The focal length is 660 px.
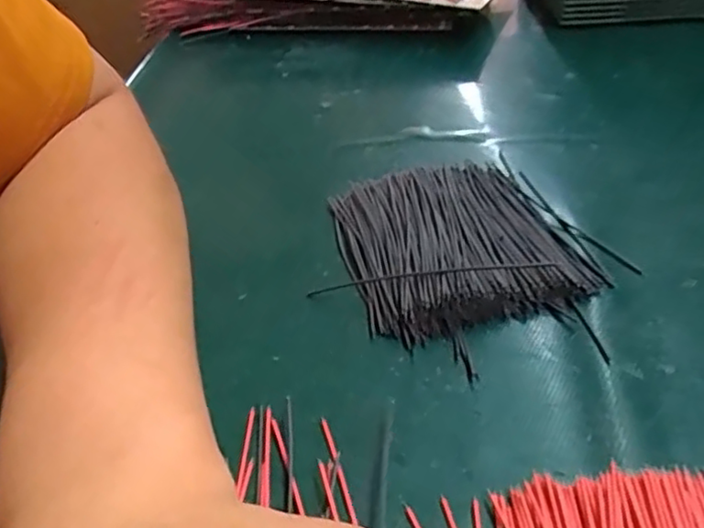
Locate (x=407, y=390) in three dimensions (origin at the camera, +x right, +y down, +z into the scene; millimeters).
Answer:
(22, 50, 262)

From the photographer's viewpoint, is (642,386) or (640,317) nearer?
(642,386)

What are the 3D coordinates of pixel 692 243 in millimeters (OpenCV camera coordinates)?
(168, -10, 327)

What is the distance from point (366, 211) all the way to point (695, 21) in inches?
16.84

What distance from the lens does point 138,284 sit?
0.22 meters

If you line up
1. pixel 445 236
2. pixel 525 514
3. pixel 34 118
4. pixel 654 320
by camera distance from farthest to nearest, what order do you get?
pixel 445 236 > pixel 654 320 > pixel 34 118 > pixel 525 514

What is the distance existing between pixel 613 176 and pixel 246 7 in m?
0.41

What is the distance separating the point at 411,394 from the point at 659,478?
9.2 centimetres

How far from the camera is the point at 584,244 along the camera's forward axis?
1.080ft

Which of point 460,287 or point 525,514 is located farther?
point 460,287

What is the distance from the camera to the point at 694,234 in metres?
0.33

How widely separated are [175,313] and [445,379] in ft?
0.36

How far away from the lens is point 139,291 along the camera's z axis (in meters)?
0.22

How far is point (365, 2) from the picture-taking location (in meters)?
0.62

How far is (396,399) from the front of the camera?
259 millimetres

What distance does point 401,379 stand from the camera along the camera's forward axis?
26.7 centimetres

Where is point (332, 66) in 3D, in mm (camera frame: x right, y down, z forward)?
(-17, -174, 582)

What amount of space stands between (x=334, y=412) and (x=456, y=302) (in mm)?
72

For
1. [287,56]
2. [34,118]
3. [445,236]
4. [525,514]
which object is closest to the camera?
[525,514]

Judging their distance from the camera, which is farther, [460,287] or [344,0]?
[344,0]

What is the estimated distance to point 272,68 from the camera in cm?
58.1

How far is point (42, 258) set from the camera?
22.3 cm
